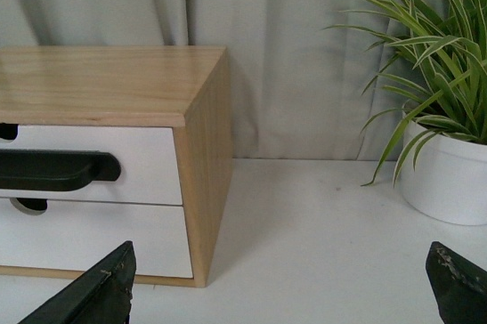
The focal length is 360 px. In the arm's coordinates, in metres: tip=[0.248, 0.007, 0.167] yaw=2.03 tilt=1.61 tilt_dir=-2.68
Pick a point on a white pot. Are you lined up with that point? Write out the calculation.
White pot: pixel (465, 183)
Spot straight below the gripper: below the image
Offset right in the image: about 0.266 m
Offset up in the image: about 0.313 m
Image right, in the arm's axes = (cos(yaw), sin(yaw)) = (cos(2.03), sin(2.03)) = (-0.443, 0.896)
Image up, in the arm's axes = (-sin(yaw), cos(yaw)) = (-0.896, -0.443)
Move = offset right * image right + offset up * image up = 0.266 * (-0.443, 0.896) + 0.313 * (-0.896, -0.443) = (-0.398, 0.100) m
New position = tip + move = (0.248, 0.007) + (-0.398, 0.100) = (-0.150, 0.107) m
Distance to move = sqrt((-0.398)^2 + 0.100^2) = 0.410 m
Lined up (within 0.02 m)? 0.410 >= 0.02, so no
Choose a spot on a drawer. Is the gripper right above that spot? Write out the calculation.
Drawer: pixel (144, 152)
Spot straight below the gripper: below the image
Offset right in the image: about -0.098 m
Offset up in the image: about 0.199 m
Image right, in the arm's axes = (cos(yaw), sin(yaw)) = (cos(2.03), sin(2.03)) = (-0.443, 0.896)
Image up, in the arm's axes = (-sin(yaw), cos(yaw)) = (-0.896, -0.443)
Move = offset right * image right + offset up * image up = -0.098 * (-0.443, 0.896) + 0.199 * (-0.896, -0.443) = (-0.135, -0.176) m
New position = tip + move = (0.248, 0.007) + (-0.135, -0.176) = (0.113, -0.169) m
Distance to move = sqrt((-0.135)^2 + (-0.176)^2) = 0.222 m
Lined up (within 0.02 m)? 0.222 >= 0.02, so no
